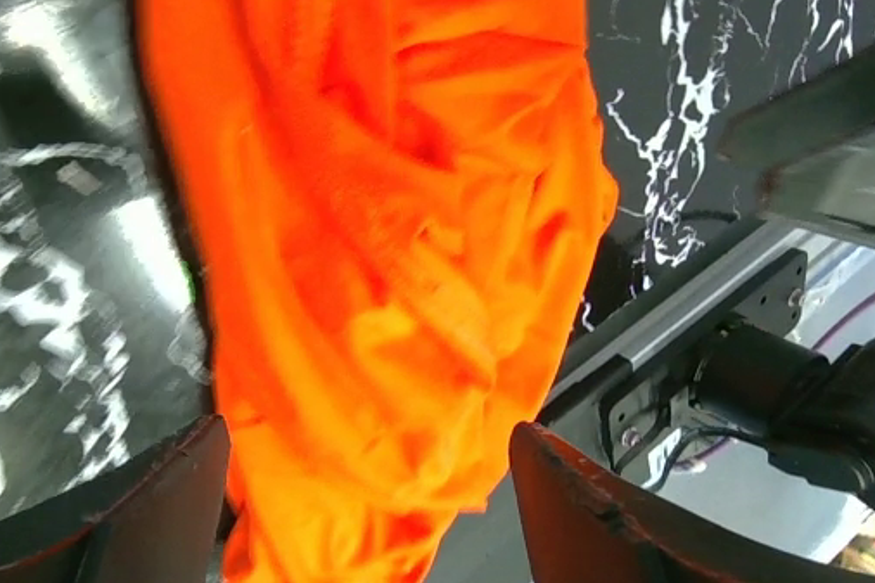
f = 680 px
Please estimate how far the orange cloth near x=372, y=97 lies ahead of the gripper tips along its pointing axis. around 100mm
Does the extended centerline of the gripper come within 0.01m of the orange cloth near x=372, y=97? no
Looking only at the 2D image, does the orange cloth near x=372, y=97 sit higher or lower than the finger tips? higher
